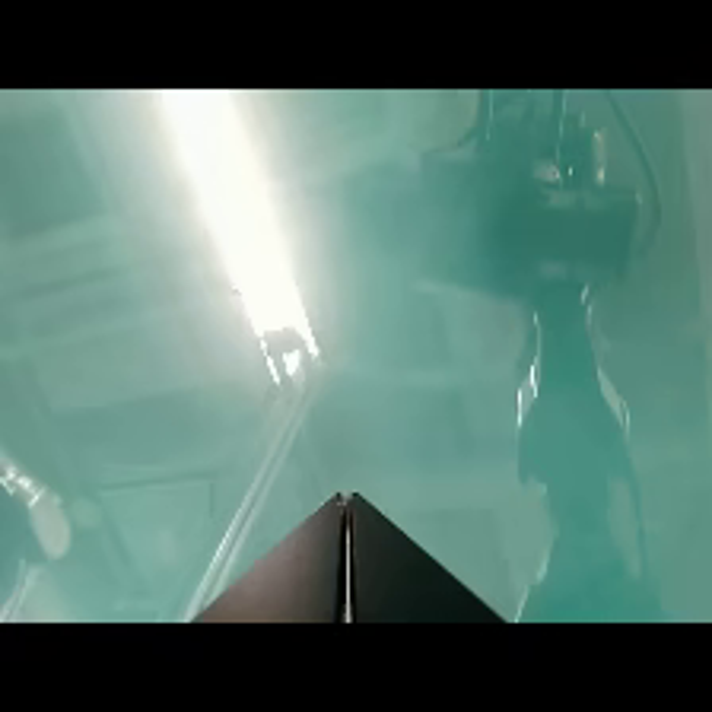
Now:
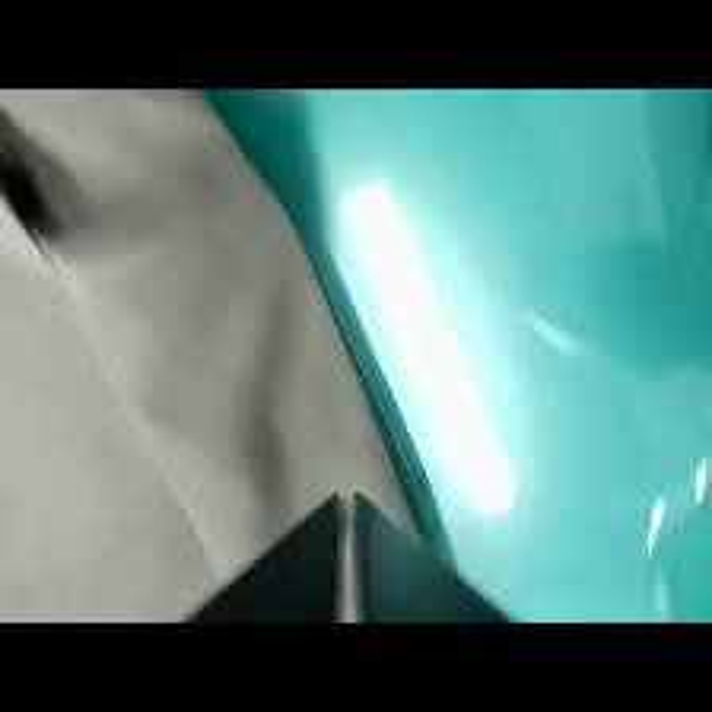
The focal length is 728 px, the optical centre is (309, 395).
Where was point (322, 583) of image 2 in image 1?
on the gripper
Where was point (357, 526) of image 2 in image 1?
on the gripper
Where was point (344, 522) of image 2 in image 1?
on the gripper
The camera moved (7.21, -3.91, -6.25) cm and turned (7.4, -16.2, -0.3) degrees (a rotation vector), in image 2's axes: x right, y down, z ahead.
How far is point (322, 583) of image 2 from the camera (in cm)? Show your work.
In image 1: it moves with the camera, so can't triangulate
Depth by eye ≈ 12.7 cm
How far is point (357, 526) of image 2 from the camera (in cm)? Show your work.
In image 1: it moves with the camera, so can't triangulate
Depth by eye ≈ 14.9 cm
